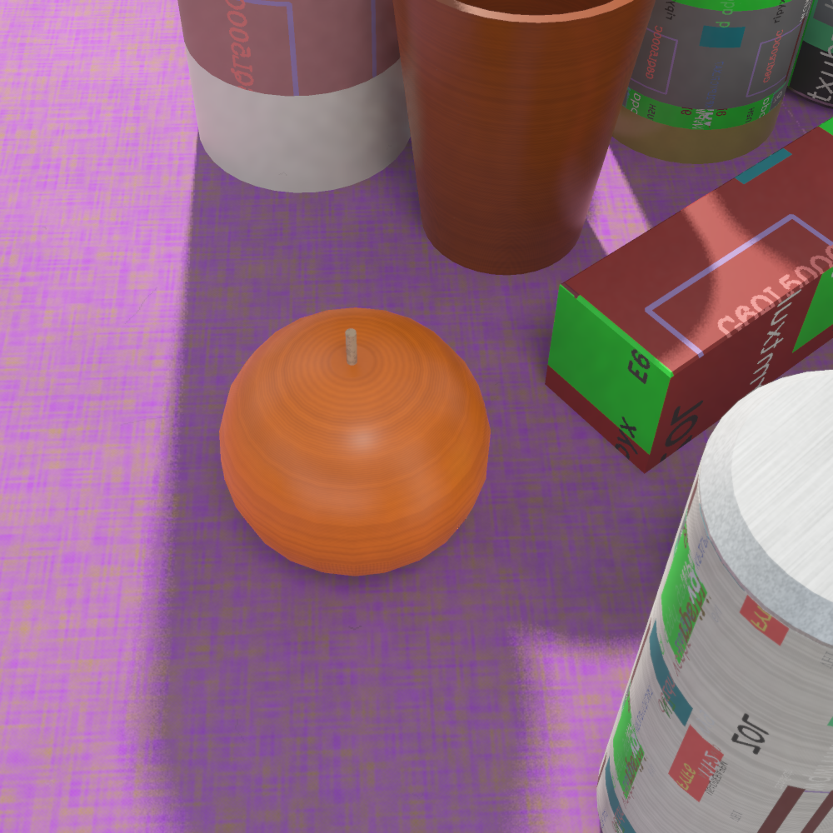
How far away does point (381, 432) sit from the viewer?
0.29 metres

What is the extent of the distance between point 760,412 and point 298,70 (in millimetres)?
232

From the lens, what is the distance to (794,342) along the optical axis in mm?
363

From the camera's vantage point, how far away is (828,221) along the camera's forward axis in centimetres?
35.3

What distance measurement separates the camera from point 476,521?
0.34m

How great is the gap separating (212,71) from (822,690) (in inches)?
11.20

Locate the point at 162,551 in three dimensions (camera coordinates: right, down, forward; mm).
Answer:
(-68, 36, 335)

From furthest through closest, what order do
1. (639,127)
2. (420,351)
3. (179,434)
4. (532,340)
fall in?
(639,127) → (532,340) → (179,434) → (420,351)

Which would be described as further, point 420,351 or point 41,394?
point 41,394

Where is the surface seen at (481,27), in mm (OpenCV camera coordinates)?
(16, -98, 316)

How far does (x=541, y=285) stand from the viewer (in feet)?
1.30

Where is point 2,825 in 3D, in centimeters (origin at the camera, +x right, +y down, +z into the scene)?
(-9.6, 9.4, 29.0)

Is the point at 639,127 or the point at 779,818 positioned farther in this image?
the point at 639,127

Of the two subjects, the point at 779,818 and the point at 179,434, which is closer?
the point at 779,818

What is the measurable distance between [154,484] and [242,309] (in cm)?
6.8

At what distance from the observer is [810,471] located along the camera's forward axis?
190 mm

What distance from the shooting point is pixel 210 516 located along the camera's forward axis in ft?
1.12

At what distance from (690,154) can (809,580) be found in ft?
0.91

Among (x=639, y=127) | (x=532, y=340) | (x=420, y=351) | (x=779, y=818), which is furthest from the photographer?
(x=639, y=127)

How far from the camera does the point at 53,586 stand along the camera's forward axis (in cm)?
32.9

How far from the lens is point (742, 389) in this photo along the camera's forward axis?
0.36 m

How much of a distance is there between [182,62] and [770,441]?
0.33 m

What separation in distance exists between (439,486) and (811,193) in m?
0.15
